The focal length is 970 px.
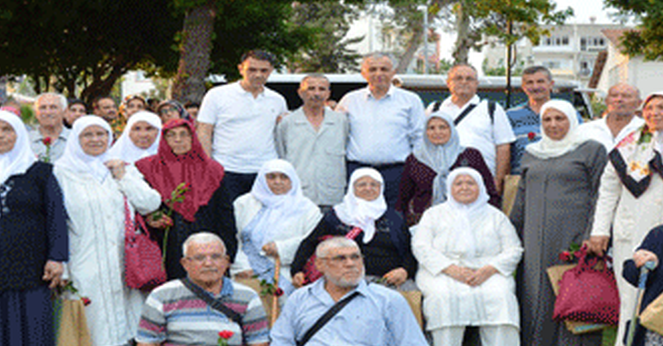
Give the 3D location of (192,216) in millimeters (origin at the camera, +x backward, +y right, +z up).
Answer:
(-6455, -902, -284)

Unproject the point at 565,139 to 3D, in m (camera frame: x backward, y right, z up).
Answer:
(-6.55, 1.59, 0.23)

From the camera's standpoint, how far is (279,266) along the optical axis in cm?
651

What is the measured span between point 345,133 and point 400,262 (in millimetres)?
1221

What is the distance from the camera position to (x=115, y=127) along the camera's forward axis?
33.4 feet

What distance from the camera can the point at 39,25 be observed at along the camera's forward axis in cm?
2379

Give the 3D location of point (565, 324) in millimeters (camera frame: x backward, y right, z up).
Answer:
(-6480, 1582, -1031)

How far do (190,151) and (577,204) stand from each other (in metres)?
2.61

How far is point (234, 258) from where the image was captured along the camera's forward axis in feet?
21.9

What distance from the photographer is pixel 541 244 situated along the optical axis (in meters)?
6.52

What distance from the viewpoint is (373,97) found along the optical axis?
7.23 meters

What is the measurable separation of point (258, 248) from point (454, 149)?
1.55 meters

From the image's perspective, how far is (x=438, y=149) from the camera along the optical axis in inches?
273

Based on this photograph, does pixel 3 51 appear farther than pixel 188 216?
Yes

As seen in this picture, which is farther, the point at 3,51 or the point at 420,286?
the point at 3,51

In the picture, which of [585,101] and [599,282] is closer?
[599,282]

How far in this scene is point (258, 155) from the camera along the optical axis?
724cm

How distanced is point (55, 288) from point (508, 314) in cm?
286

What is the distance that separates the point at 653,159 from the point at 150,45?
21.0m

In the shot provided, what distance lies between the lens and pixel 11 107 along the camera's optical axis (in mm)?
7395

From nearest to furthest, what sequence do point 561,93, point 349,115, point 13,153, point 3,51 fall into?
1. point 13,153
2. point 349,115
3. point 561,93
4. point 3,51

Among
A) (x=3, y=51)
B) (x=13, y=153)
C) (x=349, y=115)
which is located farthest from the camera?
(x=3, y=51)

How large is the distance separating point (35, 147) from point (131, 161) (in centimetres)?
70
